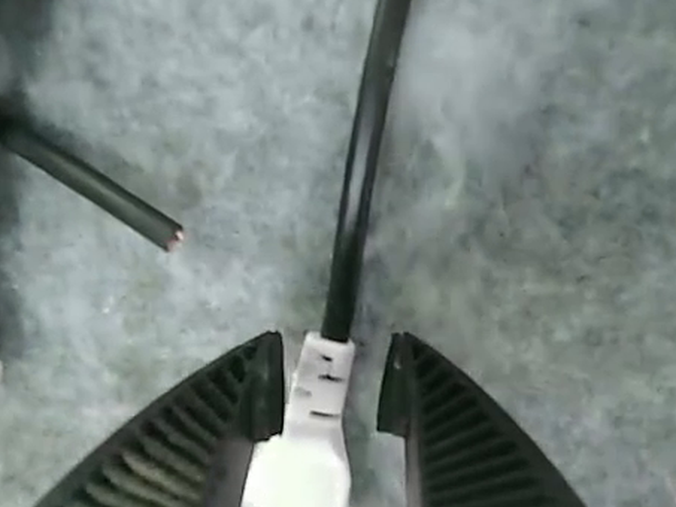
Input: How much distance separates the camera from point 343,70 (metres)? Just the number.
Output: 0.12
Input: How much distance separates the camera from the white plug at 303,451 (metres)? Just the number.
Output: 0.13
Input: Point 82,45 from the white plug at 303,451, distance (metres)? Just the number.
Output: 0.08
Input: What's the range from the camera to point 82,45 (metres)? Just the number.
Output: 0.12
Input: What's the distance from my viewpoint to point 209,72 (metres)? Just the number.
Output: 0.12
